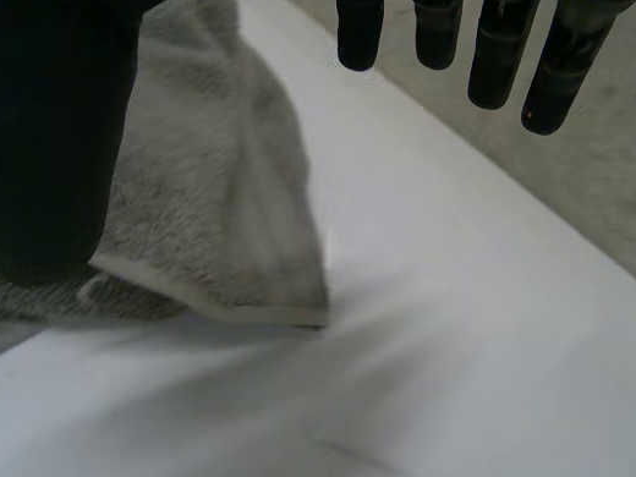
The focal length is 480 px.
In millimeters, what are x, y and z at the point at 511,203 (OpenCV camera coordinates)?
(229, -41, 558)

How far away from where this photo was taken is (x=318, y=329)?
0.833 ft

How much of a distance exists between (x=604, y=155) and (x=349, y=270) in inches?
17.17

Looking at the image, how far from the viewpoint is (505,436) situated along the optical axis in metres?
0.25

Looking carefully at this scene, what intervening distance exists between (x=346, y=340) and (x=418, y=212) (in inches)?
7.52

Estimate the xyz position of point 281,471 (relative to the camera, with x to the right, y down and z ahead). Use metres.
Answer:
(-0.014, 0.090, 0.186)

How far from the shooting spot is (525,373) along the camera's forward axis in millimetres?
303

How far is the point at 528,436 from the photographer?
0.26 metres

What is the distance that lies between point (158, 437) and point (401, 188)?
0.32m

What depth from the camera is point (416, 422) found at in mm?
234

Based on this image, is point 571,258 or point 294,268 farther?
point 571,258

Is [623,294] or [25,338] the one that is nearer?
[25,338]

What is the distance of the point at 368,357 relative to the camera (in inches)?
10.00

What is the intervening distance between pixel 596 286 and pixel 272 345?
39.0 centimetres

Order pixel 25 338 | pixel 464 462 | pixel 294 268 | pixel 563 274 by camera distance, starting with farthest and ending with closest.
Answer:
pixel 563 274 > pixel 294 268 > pixel 464 462 > pixel 25 338

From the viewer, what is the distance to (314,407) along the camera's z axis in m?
0.21

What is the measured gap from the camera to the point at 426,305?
31.2 cm

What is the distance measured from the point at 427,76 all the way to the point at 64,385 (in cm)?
66.2

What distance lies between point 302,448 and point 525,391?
0.16m

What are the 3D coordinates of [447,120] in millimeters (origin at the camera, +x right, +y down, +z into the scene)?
(190, -174, 701)

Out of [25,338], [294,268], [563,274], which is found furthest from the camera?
[563,274]

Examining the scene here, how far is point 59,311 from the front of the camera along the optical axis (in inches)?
7.79

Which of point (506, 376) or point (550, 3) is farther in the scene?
point (550, 3)
